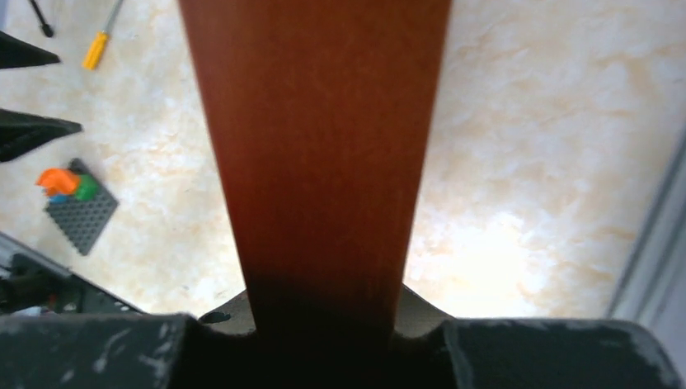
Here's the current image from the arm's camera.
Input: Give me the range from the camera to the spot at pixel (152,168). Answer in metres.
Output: It's roughly 0.593 metres from the lens.
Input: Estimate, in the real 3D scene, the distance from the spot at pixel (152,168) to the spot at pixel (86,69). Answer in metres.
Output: The distance is about 0.232 metres.
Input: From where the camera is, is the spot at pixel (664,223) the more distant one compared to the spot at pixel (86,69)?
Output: No.
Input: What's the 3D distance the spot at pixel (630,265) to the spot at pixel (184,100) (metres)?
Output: Looks like 0.641 metres.
